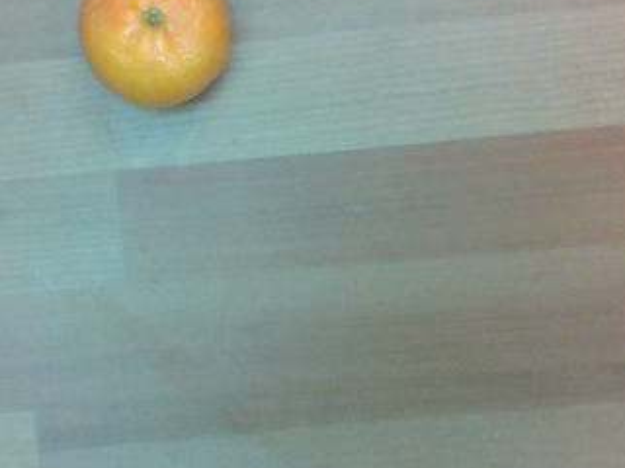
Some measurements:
distance camera the tangerine near (153, 30)
No need to be exact.
Answer: Roughly 39 centimeters
distance camera pixel (358, 406)
No need to be exact.
Answer: Roughly 43 centimeters
what depth is pixel (424, 277) at
No need to be exact.
Answer: Roughly 43 centimeters
Estimate the camera's range to pixel (331, 305). No need to be exact.
Answer: Roughly 43 centimeters
Determine whether pixel (504, 8) is located at a distance greater than 80 centimeters from the camera. (Y/N)
Answer: N
Depth of pixel (586, 336) from the viewer? No need to be exact.
Answer: Roughly 43 centimeters
Tell me the distance from the viewpoint to pixel (329, 221). No need to be exact.
Answer: Roughly 43 centimeters
Taking depth into account, what's the distance between pixel (586, 336) and pixel (331, 305)? No need to be exact.
Answer: Roughly 9 centimeters
